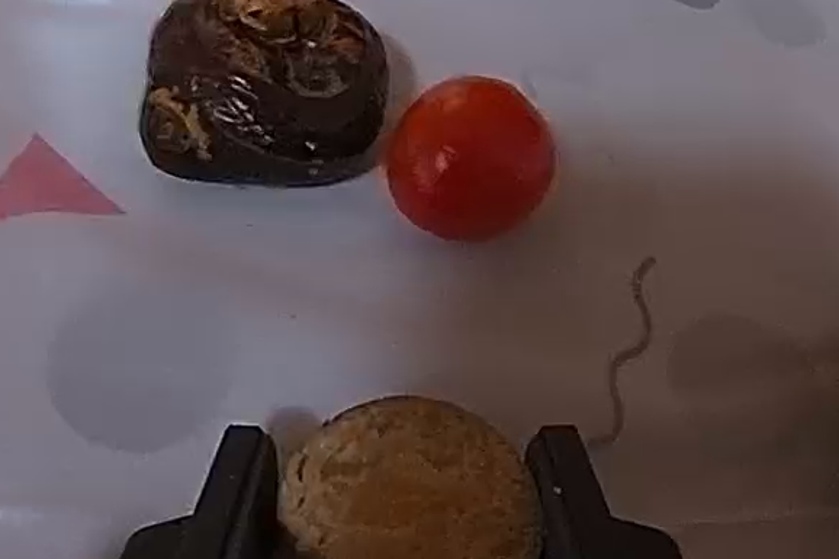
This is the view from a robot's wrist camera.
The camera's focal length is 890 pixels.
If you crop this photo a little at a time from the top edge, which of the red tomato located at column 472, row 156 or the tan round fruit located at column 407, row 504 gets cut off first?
the red tomato
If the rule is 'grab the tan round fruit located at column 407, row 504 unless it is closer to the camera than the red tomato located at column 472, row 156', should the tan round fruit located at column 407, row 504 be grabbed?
no
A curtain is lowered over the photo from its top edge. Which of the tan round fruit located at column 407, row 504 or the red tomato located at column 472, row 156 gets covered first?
the red tomato
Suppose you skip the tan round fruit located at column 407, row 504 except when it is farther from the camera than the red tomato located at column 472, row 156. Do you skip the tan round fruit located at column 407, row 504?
yes
